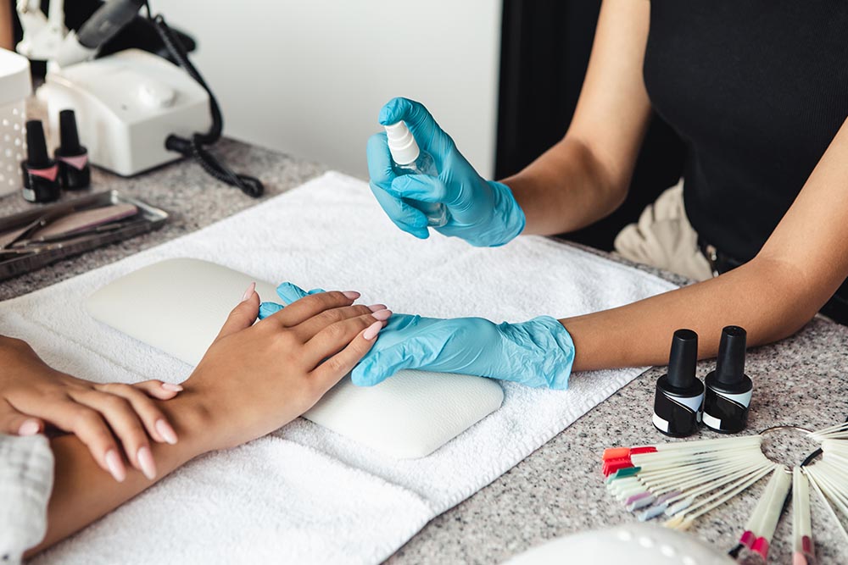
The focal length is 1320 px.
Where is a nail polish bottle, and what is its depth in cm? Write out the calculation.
Location: (728, 385)
Edges: (724, 433), (734, 325)
Size in pixels = √((734 - 724)² + (433 - 325)²) = 108 px
Physical size ≈ 7.3 cm
Depth = focal length × physical size / size in pixels = 1320 × 7.3 / 108 = 89.2 cm
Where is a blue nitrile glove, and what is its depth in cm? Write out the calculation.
Location: (460, 346)
Edges: (259, 316), (572, 359)
Size in pixels = √((572 - 259)² + (359 - 316)²) = 316 px
Physical size ≈ 22.4 cm
Depth = focal length × physical size / size in pixels = 1320 × 22.4 / 316 = 93.6 cm
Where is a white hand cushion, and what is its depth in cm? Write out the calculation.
Location: (343, 411)
Edges: (106, 285), (465, 428)
Size in pixels = √((465 - 106)² + (428 - 285)²) = 386 px
Physical size ≈ 27.3 cm
Depth = focal length × physical size / size in pixels = 1320 × 27.3 / 386 = 93.4 cm
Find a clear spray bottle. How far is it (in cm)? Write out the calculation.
Location: (414, 166)
Edges: (393, 124), (440, 226)
Size in pixels = √((440 - 393)² + (226 - 124)²) = 112 px
Physical size ≈ 8.6 cm
Depth = focal length × physical size / size in pixels = 1320 × 8.6 / 112 = 101.4 cm
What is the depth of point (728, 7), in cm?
115.1
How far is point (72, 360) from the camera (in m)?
0.972
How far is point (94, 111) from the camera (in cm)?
128.0
